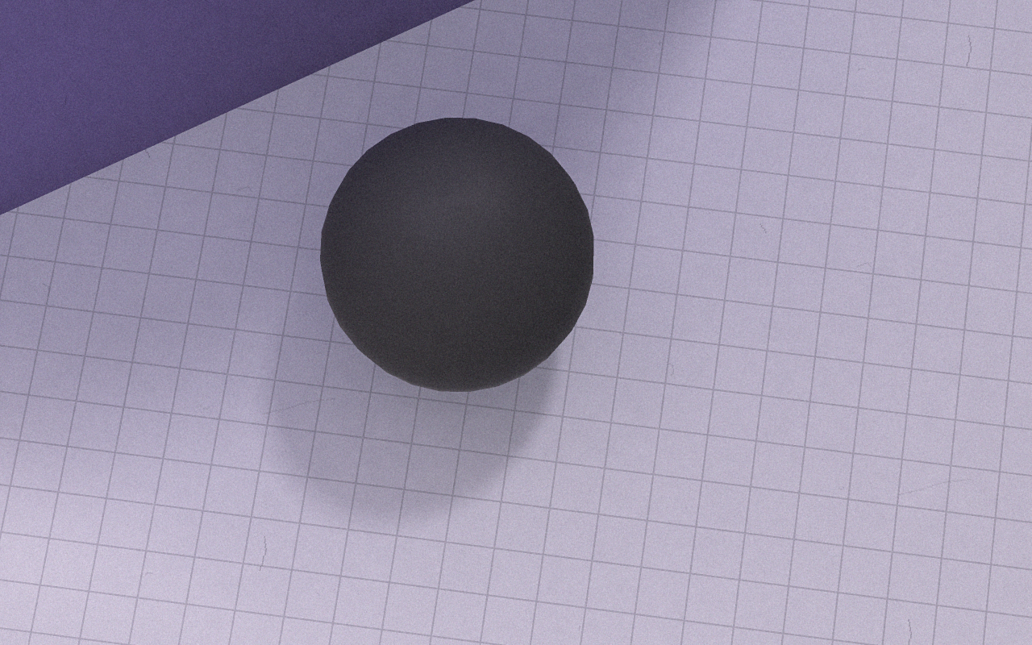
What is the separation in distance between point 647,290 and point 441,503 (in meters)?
0.076

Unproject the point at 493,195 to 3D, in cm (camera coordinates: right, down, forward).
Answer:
(-0.5, -3.0, 84.3)

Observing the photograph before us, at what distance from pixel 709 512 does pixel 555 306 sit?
0.229 feet

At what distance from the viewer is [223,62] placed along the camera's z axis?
898 millimetres

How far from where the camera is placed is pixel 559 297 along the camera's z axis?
0.853 metres

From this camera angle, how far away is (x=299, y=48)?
2.991ft

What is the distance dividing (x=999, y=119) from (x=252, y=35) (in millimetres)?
192

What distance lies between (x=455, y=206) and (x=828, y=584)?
13.3 centimetres

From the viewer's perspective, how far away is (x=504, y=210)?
84.3cm

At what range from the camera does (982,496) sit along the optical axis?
2.899 ft

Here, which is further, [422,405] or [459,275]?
[422,405]

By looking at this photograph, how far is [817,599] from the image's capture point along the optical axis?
87.5cm

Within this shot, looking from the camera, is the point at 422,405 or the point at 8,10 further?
the point at 422,405

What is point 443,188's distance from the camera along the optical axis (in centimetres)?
84.3

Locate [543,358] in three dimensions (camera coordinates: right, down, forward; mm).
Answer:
(7, 9, 866)

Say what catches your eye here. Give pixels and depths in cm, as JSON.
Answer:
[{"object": "ball", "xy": [457, 254], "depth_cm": 83.9}]

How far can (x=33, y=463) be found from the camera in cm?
89.0
